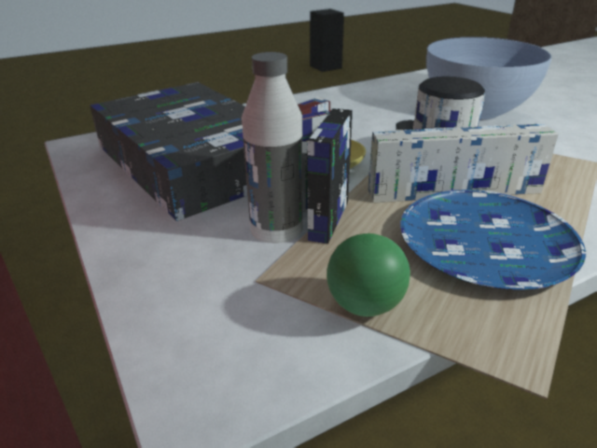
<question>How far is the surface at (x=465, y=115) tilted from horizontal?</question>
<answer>Around 90 deg.</answer>
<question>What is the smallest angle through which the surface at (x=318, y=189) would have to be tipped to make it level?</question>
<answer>Around 90 deg.</answer>
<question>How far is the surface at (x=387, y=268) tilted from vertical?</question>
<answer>Around 43 deg.</answer>
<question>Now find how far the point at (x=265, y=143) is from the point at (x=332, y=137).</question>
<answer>Around 6.0 cm.</answer>
